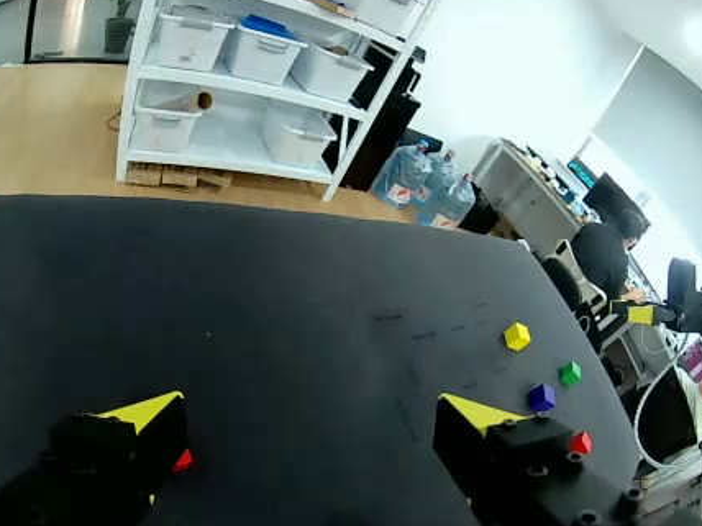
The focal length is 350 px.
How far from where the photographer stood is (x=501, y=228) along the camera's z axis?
3176mm

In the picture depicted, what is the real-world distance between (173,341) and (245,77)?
130.1 cm

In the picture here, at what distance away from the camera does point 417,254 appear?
1.833 feet

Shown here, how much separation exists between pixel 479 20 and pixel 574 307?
6.593 ft

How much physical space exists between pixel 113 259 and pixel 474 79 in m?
2.747

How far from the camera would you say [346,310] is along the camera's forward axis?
0.397m

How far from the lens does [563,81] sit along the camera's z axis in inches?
96.14

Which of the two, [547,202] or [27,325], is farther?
[547,202]

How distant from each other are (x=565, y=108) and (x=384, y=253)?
11.101ft

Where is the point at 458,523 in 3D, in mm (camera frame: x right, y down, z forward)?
(119, 261, 265)

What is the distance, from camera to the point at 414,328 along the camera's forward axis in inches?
17.04

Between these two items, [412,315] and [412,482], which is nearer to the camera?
[412,482]

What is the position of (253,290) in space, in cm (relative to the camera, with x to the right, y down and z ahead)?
(-10.1, 2.9, 35.0)

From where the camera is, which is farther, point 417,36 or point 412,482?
point 417,36

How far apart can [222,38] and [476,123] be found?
87.62 inches

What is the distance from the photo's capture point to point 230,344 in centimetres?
29.5

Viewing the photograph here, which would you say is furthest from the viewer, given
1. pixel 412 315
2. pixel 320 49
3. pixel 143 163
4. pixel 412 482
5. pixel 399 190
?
pixel 399 190

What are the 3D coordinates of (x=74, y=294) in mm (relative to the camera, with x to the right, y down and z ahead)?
(-248, 27, 238)

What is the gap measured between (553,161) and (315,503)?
374.0 cm

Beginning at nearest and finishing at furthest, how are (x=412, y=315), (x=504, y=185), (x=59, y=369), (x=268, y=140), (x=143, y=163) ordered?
1. (x=59, y=369)
2. (x=412, y=315)
3. (x=143, y=163)
4. (x=268, y=140)
5. (x=504, y=185)

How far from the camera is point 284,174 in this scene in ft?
5.506

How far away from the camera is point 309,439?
0.881 ft

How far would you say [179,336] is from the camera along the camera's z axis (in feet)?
0.895
